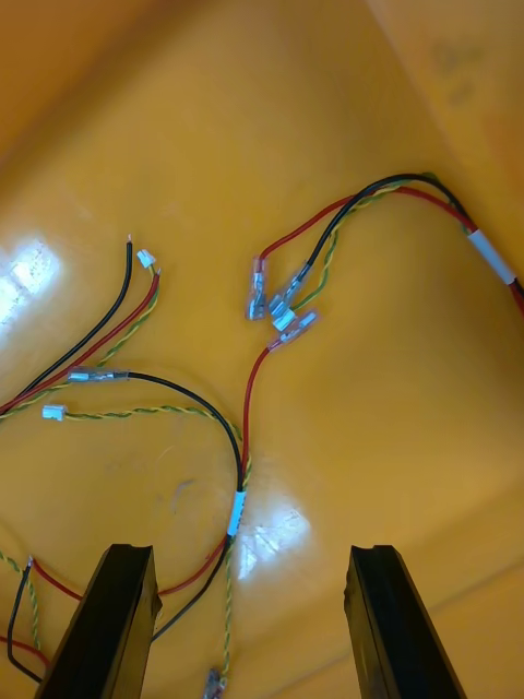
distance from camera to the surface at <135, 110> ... 13.7 centimeters.
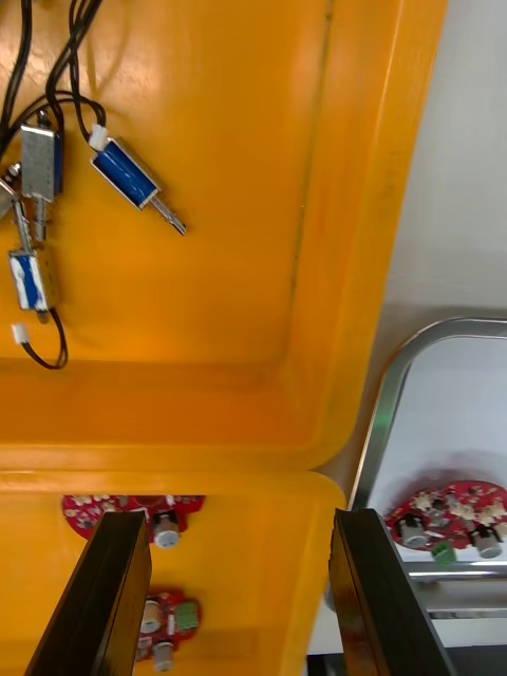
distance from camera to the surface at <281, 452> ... 19.1 centimeters.
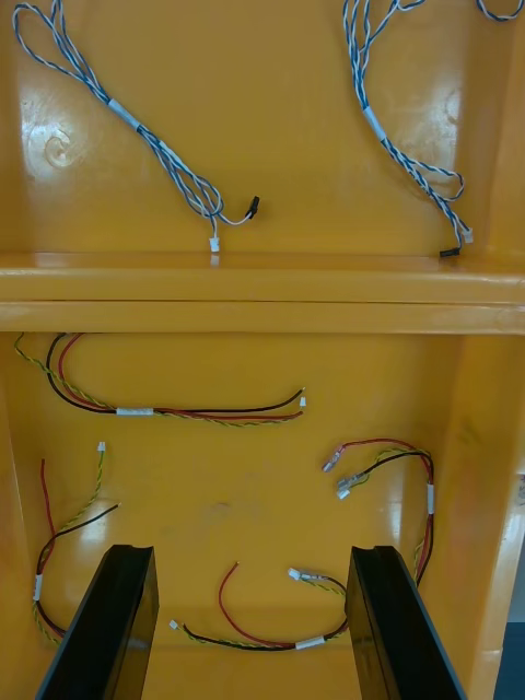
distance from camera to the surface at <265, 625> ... 33.7 centimeters.
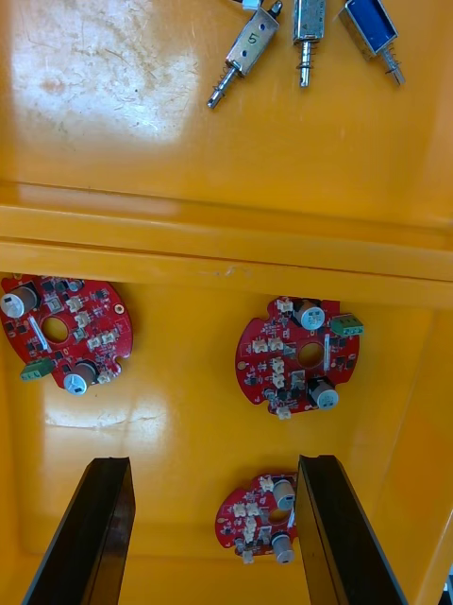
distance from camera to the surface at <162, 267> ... 17.7 centimeters.
